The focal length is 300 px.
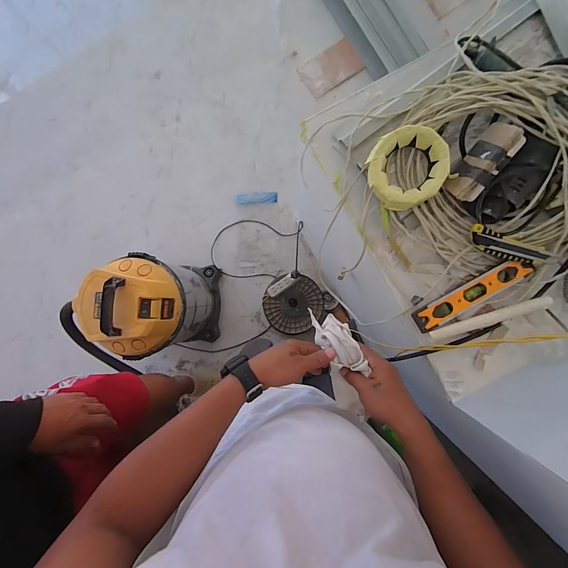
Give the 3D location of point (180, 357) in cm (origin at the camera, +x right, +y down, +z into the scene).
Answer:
(-47.8, 33.9, 139.2)

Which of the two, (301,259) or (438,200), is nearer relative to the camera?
(438,200)

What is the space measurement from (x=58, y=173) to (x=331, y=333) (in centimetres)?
163.7

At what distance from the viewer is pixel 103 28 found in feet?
4.774

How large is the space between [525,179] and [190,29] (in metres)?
1.668

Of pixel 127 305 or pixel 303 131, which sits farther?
pixel 127 305

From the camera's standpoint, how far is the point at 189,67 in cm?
144.0

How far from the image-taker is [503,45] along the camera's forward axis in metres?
0.531

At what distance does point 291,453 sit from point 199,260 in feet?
3.831

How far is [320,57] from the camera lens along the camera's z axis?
4.511 ft

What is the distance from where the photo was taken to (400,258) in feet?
1.798

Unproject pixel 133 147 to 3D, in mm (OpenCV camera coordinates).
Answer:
(-711, -643, 1430)

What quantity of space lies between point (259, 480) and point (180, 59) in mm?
1772

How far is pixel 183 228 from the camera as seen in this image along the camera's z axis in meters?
1.429

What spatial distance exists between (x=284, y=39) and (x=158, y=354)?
1557 millimetres

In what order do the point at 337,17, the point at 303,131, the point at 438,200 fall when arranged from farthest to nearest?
the point at 337,17, the point at 303,131, the point at 438,200

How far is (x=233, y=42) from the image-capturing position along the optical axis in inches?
56.17

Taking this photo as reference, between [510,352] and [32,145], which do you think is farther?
[32,145]

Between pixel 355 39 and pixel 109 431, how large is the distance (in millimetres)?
1693

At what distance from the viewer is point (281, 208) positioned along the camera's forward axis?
139.3 centimetres

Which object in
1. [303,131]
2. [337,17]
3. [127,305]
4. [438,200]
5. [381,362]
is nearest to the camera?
[381,362]

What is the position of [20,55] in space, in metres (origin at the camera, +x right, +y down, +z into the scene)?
(-1.295, -1.124, 1.486)

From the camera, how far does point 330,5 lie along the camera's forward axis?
1355mm
